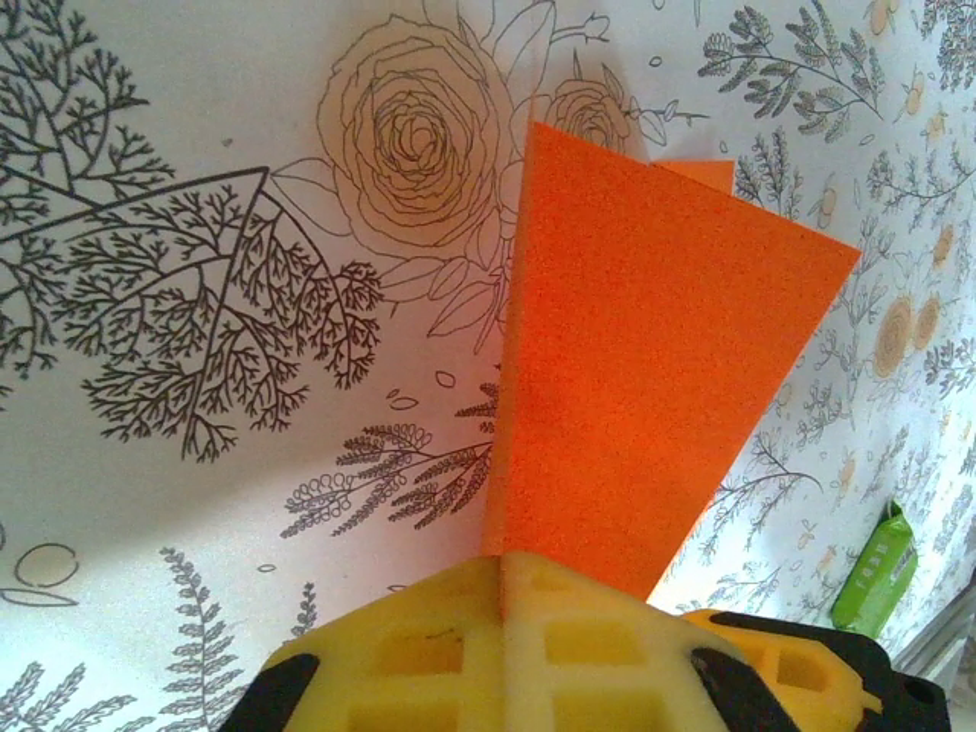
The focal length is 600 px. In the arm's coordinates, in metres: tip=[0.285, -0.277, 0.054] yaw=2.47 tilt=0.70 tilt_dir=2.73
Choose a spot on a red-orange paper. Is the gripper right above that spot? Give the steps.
Red-orange paper: pixel (668, 301)
Going straight down, the gripper lands at: (387, 496)
Offset right in the image ≈ 0.062 m
Offset up in the image ≈ 0.035 m
Image right, in the arm's axes = (cos(yaw), sin(yaw)) = (cos(2.47), sin(2.47)) = (-0.783, 0.622)
Image up, in the arm's axes = (-sin(yaw), cos(yaw)) = (-0.622, -0.783)
Move = offset right × image right + offset up × image up = 0.062 × (-0.783, 0.622) + 0.035 × (-0.622, -0.783) = (-0.070, 0.011) m
Goal = tip + move = (0.285, -0.277) + (-0.070, 0.011) = (0.215, -0.266) m
Distance to move = √((-0.070)² + 0.011²) = 0.071 m
Lined up (within 0.02 m)? 0.071 ≥ 0.02, so no
